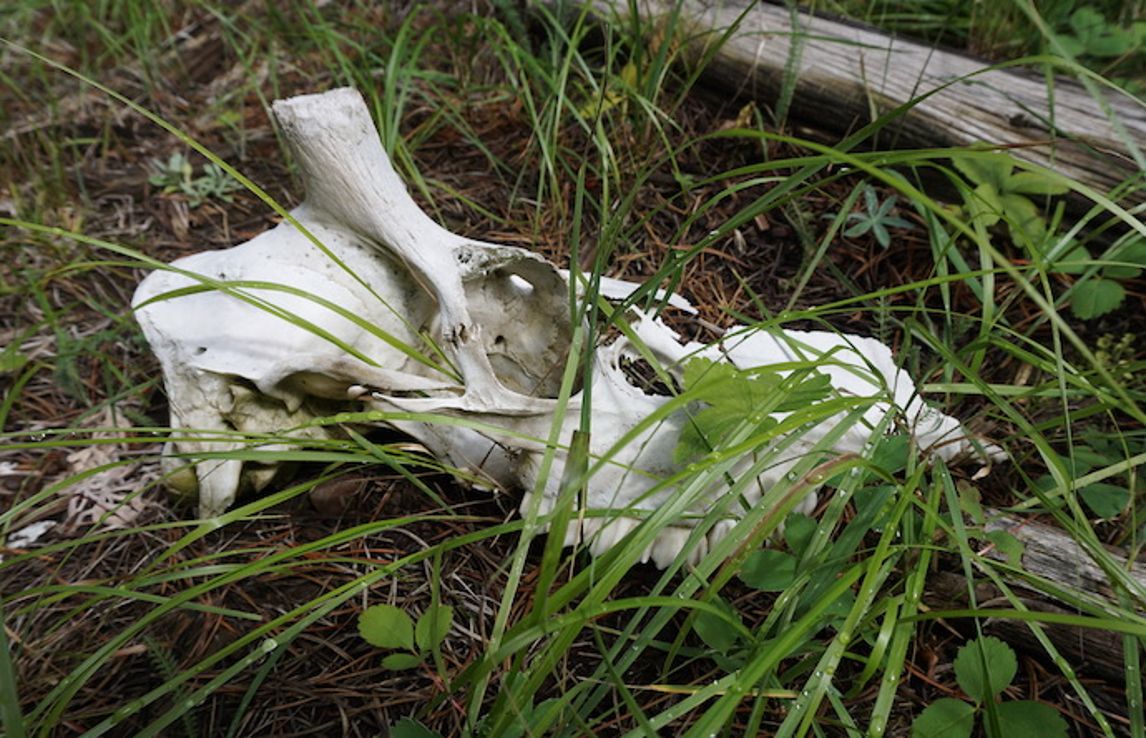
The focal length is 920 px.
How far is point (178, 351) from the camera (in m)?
0.41
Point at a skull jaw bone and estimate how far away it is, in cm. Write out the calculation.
Position in the image: (439, 349)
Edge pixels: (146, 283), (990, 456)
Size in the image = sqrt((990 - 146)^2 + (456 - 283)^2) = 862 px
Physical size ≈ 38.9 cm
Distance = focal length * physical size / size in the image = 920 * 38.9 / 862 = 41.5 cm
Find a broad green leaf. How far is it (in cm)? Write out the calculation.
Position in the image: (736, 403)
Edge pixels: (681, 431), (826, 376)
Size in the image = sqrt((826 - 681)^2 + (431 - 376)^2) = 155 px
Physical size ≈ 6.1 cm
Distance = focal length * physical size / size in the image = 920 * 6.1 / 155 = 36.2 cm
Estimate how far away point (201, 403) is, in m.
0.41
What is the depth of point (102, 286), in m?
0.55
